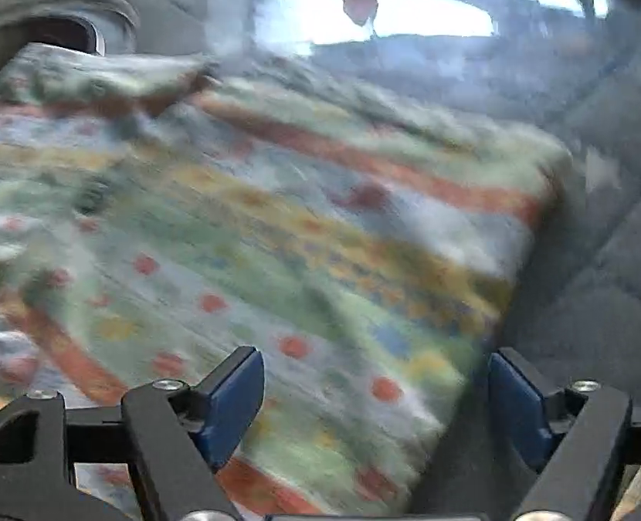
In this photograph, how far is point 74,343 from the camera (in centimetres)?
18.8

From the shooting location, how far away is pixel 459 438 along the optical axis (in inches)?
6.32

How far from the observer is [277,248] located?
20.7 centimetres

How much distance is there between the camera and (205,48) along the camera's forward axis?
0.31 m

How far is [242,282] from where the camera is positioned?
20.0 centimetres

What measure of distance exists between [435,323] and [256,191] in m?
0.09

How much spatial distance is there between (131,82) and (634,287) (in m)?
0.26

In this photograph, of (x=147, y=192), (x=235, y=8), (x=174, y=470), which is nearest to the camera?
(x=174, y=470)

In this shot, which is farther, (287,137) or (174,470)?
(287,137)

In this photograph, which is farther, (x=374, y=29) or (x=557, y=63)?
(x=374, y=29)

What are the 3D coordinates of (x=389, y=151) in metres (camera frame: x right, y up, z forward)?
(0.028, 0.044, 0.229)

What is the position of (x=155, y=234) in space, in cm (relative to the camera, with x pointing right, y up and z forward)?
(-6.4, 1.0, 21.8)

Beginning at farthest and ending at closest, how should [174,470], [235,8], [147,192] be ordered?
1. [235,8]
2. [147,192]
3. [174,470]

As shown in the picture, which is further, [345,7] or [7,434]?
[345,7]

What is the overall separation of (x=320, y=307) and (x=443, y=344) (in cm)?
4.2

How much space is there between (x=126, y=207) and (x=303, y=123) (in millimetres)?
86

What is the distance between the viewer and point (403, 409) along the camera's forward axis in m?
0.16

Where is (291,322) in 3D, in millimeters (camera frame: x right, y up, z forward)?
(-10, -20, 188)

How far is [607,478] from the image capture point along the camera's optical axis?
0.215 ft

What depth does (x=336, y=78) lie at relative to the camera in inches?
10.82

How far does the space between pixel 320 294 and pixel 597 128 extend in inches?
5.81

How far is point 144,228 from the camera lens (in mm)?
220

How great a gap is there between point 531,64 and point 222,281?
7.44 inches
